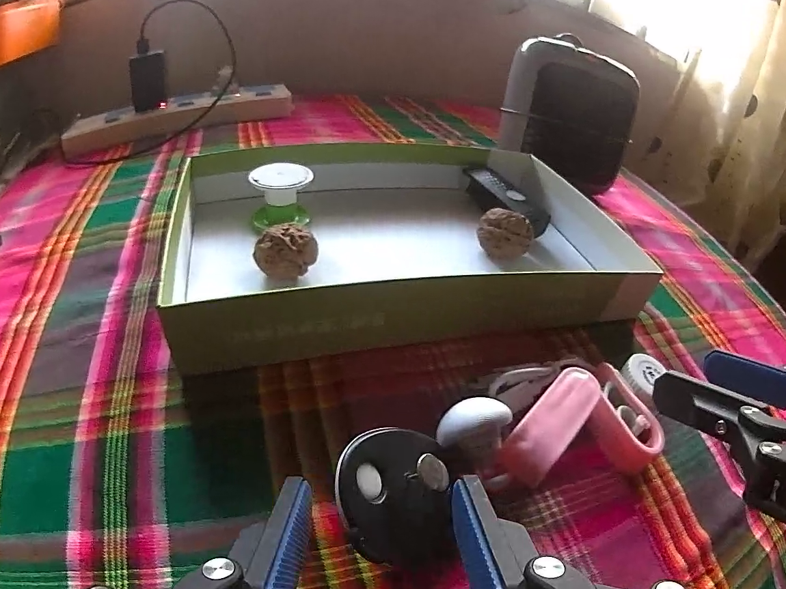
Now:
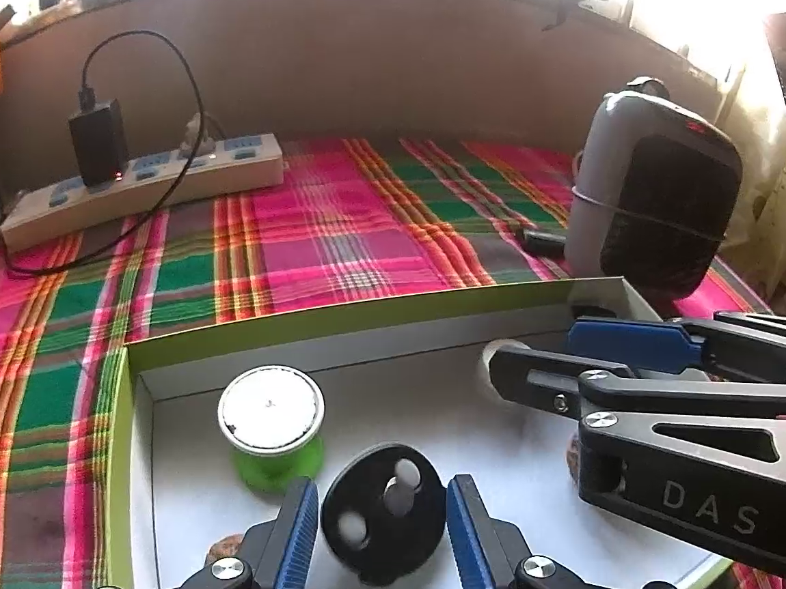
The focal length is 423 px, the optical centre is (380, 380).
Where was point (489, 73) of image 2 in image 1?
[461, 47]
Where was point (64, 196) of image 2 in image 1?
[117, 116]
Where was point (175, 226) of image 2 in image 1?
[208, 137]
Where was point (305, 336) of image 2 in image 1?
[304, 163]
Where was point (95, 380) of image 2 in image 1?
[152, 202]
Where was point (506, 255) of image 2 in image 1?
hidden
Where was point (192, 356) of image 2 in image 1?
[231, 169]
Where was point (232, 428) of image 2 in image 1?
[258, 181]
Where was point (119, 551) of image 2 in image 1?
[178, 226]
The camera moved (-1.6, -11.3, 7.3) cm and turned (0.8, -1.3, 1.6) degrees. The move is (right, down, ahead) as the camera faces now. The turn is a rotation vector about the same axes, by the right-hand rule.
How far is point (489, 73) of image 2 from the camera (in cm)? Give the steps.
In image 1: (461, 47)
Lens distortion: too large to triangulate
Estimated depth ≈ 39.3 cm
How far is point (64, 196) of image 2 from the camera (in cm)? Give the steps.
In image 1: (117, 116)
Lens distortion: too large to triangulate
Estimated depth ≈ 24.7 cm
